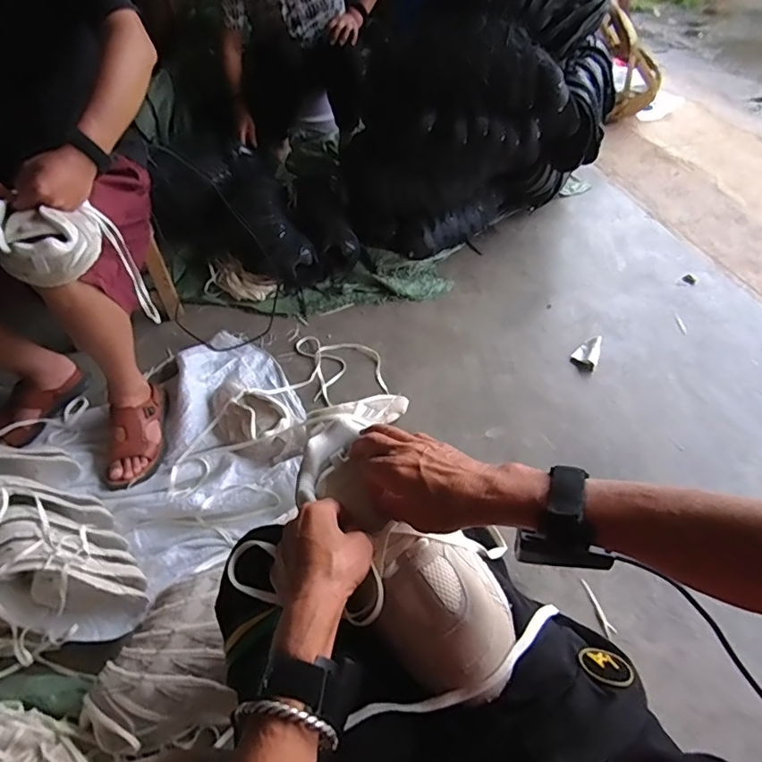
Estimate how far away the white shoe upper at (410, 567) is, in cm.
48.7
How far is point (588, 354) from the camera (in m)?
1.44
